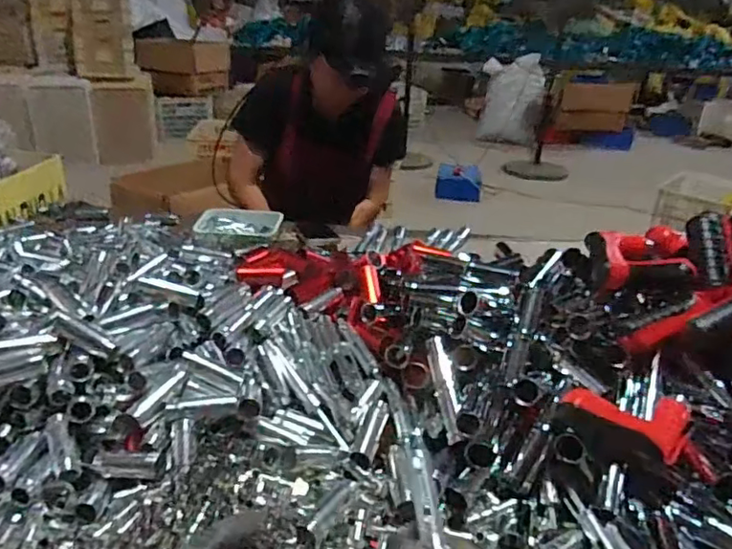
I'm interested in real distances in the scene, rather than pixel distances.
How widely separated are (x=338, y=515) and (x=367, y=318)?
258 mm

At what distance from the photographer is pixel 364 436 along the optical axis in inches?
23.38

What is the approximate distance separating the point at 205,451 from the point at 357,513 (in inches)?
6.26

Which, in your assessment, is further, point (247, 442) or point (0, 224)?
point (0, 224)

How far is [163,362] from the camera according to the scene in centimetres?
63.5

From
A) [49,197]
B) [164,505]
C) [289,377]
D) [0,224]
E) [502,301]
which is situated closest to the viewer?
[164,505]

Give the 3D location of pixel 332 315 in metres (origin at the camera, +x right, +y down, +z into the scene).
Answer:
(-0.044, 0.054, 0.767)

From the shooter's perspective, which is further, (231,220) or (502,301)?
(231,220)

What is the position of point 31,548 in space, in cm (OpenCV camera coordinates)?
(-29.7, 24.3, 50.9)

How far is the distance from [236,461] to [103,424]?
0.142m

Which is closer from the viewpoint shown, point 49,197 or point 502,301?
point 502,301

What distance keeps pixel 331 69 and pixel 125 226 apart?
612 millimetres

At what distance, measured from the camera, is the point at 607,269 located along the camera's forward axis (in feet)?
2.294

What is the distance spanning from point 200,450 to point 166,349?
142 mm

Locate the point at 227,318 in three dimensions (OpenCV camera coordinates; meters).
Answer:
(-0.163, 0.051, 0.679)

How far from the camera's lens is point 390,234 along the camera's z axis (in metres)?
1.275

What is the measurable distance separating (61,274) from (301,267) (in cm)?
30.2

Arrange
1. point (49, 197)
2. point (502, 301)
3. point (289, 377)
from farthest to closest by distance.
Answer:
1. point (49, 197)
2. point (502, 301)
3. point (289, 377)

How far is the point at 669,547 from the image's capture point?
49.8cm

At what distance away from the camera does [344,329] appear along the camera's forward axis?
72.7 cm

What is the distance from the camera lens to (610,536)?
21.40 inches

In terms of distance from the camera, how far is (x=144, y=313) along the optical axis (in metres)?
0.660

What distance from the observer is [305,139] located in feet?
4.887
